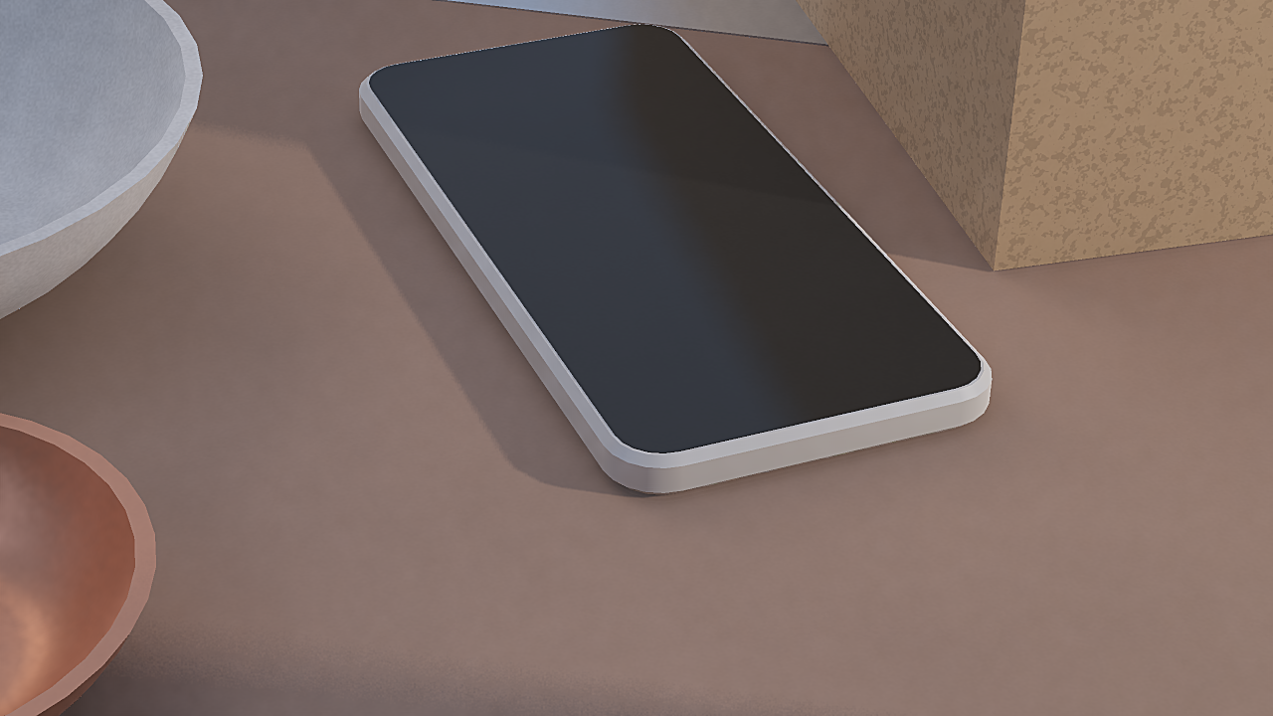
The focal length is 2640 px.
Query: What distance separates the phone at [667, 260] from the surface at [570, 387]? Roughly is fine.
Result: 43 millimeters
Query: What is the depth value of the surface at [1191, 119]? Roughly is fine.
Result: 486 millimeters
Query: How far away from the viewer does the phone at [667, 260] sit? Roughly is fine.
Result: 478 millimeters
Query: I want to know how far the surface at [570, 387] is from the camera. Roughly is fine.
Result: 445 millimeters
Query: Need depth of the surface at [540, 294] from the camera. Roughly is fine.
Result: 467 millimeters
Query: How far away from the viewer does the surface at [901, 592] sit? Roughly is fine.
Result: 413 millimeters
